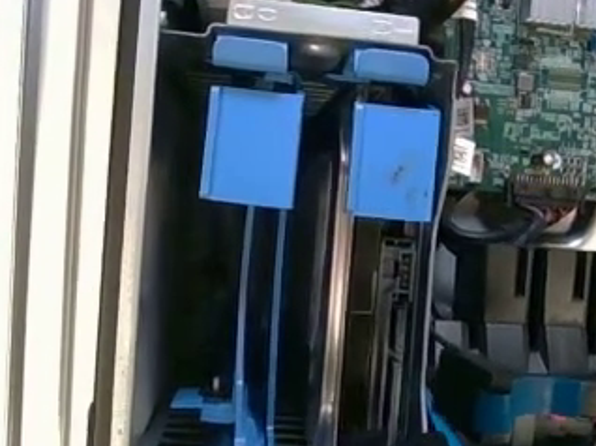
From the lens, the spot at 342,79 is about 0.182 metres away.
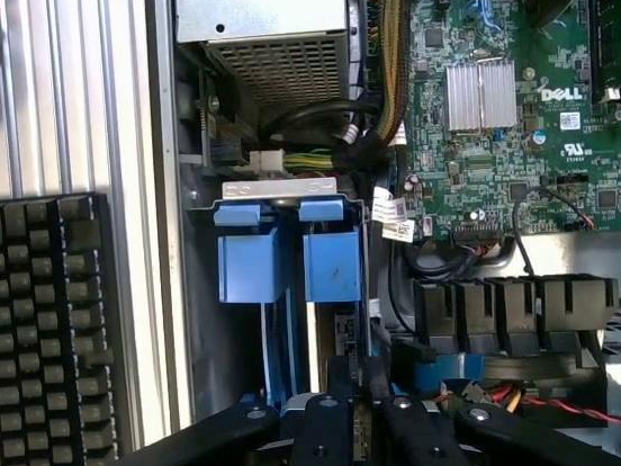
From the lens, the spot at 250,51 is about 0.173 metres away.
